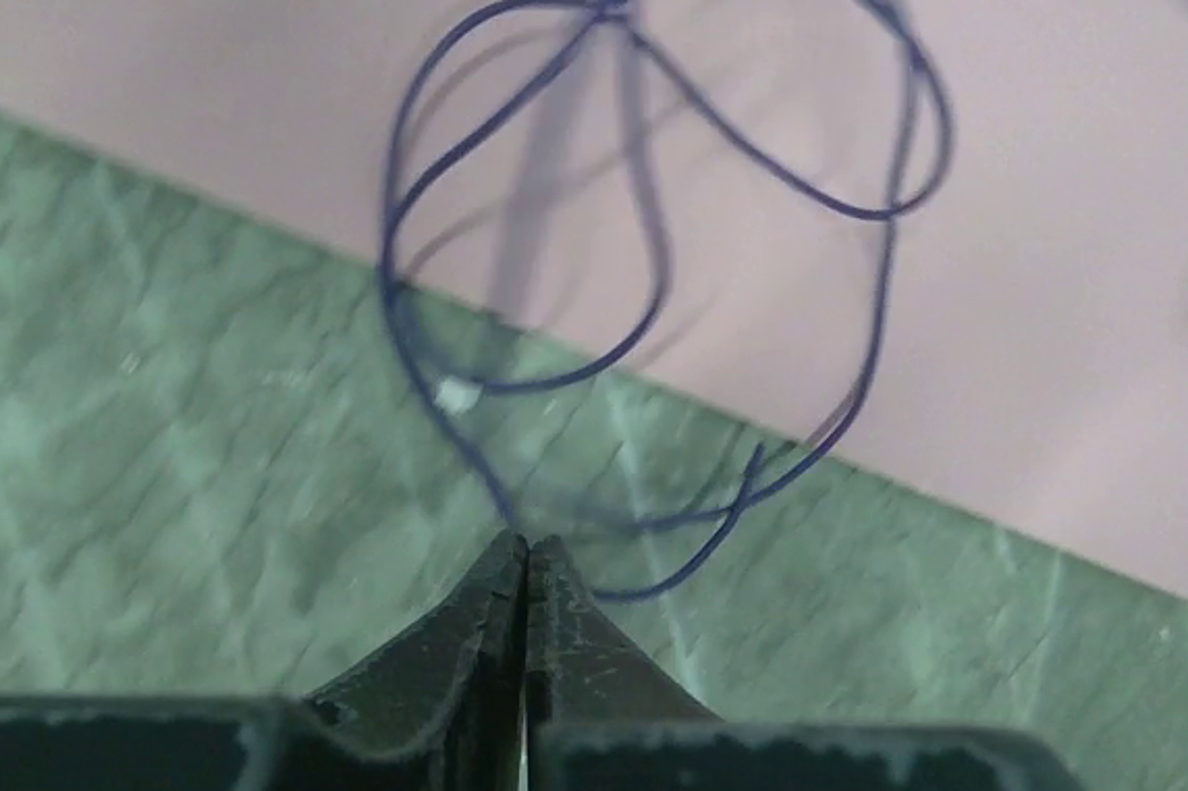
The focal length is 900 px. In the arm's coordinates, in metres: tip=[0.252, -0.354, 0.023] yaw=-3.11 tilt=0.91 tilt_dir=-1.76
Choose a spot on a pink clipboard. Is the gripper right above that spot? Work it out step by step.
Pink clipboard: at (210, 57)
Spot straight below the gripper: (510, 540)
Offset right in the picture ≈ -0.052 m
Offset up in the picture ≈ 0.080 m
Picture right, in the arm's axes = (cos(yaw), sin(yaw)) = (cos(-3.11), sin(-3.11)) = (-1.000, -0.032)
Picture up, in the arm's axes = (-sin(yaw), cos(yaw)) = (0.032, -1.000)
Move = offset right * picture right + offset up * picture up = -0.052 * (-1.000, -0.032) + 0.080 * (0.032, -1.000) = (0.055, -0.078) m
Goal = tip + move = (0.252, -0.354) + (0.055, -0.078) = (0.307, -0.432) m
Length of the move = sqrt(0.055^2 + (-0.078)^2) = 0.095 m
Lined up (within 0.02 m)? 0.095 >= 0.02, so no
